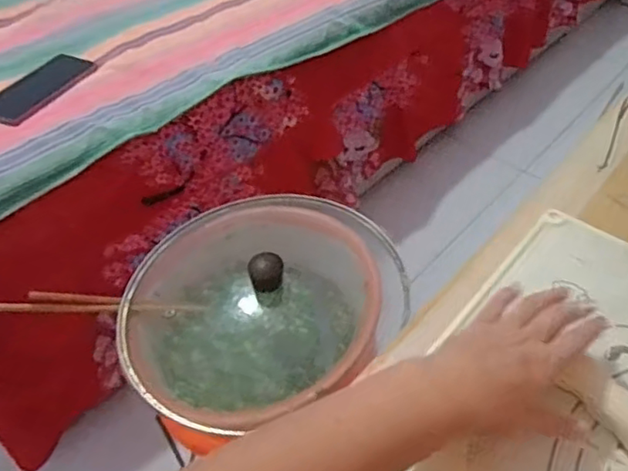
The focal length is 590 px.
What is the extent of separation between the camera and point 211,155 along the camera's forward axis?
1.00 m

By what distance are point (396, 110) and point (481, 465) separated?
3.144ft

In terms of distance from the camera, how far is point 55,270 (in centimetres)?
92.8

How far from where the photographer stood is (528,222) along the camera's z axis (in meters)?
0.59

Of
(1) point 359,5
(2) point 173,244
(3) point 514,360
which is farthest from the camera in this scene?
(1) point 359,5

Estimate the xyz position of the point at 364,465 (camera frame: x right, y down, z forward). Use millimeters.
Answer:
(30, 124, 340)

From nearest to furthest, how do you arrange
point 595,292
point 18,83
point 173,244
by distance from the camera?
point 595,292, point 173,244, point 18,83

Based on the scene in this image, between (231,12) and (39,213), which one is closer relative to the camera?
(39,213)

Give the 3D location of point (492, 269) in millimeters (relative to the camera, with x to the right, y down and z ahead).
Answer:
(171, 32, 551)

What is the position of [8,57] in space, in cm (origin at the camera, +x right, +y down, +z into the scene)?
(-46.5, -28.2, 98.6)

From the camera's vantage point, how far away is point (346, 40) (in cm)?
106.6

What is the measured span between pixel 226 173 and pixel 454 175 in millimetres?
639

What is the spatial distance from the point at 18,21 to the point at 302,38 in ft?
1.56

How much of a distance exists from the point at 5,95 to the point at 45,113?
7.2cm

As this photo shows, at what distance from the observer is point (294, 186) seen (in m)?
1.13

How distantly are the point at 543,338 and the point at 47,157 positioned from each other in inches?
27.36

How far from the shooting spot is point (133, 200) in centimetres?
95.1

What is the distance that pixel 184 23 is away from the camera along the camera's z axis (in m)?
1.06

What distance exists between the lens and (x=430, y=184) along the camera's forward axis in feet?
4.69

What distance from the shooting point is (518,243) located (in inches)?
22.35

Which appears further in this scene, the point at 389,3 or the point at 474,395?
the point at 389,3

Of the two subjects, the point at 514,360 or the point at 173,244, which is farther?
the point at 173,244

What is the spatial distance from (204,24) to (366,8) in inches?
11.39
